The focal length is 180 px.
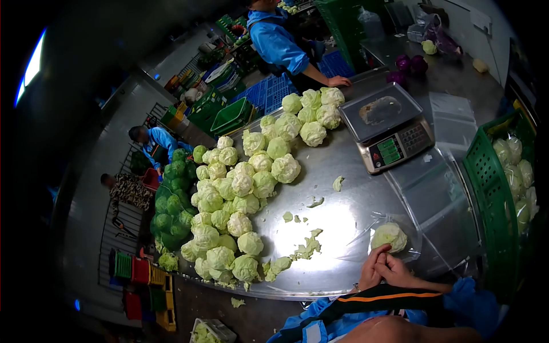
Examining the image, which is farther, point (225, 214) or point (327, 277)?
point (225, 214)

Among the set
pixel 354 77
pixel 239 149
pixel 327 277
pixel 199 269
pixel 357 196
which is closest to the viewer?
pixel 327 277

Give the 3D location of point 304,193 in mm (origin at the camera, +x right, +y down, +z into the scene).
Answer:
(112, 130, 818)

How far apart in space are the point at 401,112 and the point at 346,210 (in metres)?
0.471

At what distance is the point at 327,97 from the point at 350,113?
204mm

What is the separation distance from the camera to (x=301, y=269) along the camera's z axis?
634mm

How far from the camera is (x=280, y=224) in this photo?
0.799 m

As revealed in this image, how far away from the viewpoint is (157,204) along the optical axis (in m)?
1.151

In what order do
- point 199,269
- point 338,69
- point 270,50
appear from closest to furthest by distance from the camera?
point 199,269, point 270,50, point 338,69

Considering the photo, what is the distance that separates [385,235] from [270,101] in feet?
9.454

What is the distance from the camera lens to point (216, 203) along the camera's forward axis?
87.8cm

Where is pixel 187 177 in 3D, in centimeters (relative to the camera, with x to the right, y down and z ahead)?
(-83.9, 9.8, 143.9)

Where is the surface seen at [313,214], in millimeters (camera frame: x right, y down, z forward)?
(143, 211, 736)

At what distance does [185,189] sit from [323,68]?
2.724m

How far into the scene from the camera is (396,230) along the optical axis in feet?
1.408

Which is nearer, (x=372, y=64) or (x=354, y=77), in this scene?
(x=354, y=77)

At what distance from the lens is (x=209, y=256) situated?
0.683 meters

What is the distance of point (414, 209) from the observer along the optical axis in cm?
50.3

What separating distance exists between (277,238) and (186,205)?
2.613 feet

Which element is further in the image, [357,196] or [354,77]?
[354,77]

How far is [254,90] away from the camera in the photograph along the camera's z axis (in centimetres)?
379.4

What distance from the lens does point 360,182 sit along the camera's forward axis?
68.2 cm

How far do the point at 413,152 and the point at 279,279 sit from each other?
2.568ft
